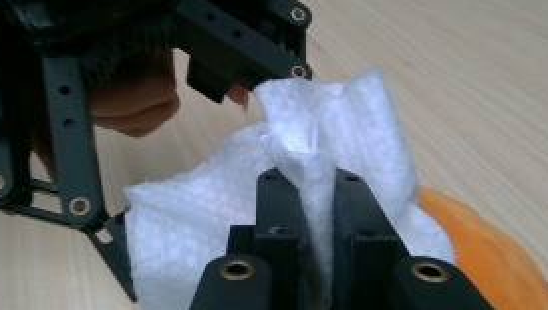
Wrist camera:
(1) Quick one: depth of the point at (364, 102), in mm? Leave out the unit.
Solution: 120
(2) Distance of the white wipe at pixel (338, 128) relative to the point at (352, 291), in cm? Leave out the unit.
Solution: 5.3
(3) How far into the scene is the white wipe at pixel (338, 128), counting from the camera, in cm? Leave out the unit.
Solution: 11.6
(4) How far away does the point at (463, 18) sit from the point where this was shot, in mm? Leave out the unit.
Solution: 436
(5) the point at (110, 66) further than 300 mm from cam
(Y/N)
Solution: N
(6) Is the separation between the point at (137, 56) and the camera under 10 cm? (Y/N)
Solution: N
